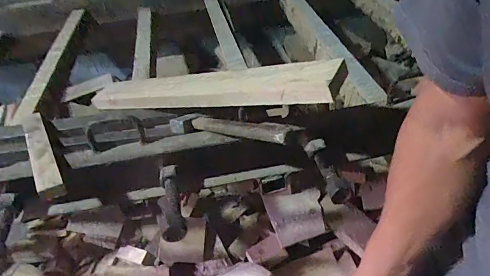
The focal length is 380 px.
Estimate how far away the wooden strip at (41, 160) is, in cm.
77.3
